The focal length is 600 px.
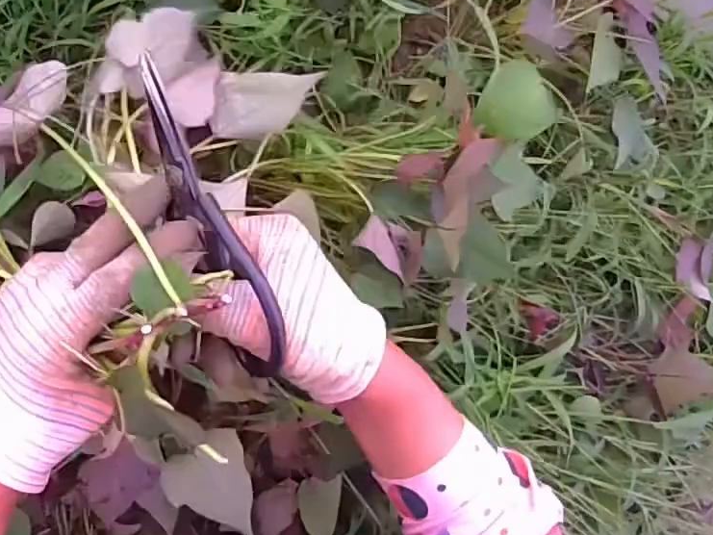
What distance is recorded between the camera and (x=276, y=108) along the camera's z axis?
0.424 m

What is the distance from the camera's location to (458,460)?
0.341 meters

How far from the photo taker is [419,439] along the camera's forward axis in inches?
13.21

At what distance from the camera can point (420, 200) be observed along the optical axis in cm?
45.9

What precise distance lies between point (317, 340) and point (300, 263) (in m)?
0.039

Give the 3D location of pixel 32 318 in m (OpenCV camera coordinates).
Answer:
(-0.144, 0.020, 0.237)

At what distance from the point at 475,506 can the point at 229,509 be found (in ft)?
0.554

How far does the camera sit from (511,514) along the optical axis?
0.348 metres

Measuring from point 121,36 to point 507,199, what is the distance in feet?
1.028

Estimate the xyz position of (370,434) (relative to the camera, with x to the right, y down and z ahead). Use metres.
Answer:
(0.010, 0.099, 0.345)

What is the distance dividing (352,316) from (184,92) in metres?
0.206

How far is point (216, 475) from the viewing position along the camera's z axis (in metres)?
0.371

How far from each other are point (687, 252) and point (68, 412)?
57.0 cm

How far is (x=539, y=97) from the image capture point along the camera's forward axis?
1.560 feet

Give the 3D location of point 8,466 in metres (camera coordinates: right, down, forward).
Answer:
(-0.169, 0.096, 0.242)

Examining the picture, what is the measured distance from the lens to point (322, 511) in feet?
1.474

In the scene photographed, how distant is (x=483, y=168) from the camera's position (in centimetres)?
44.5
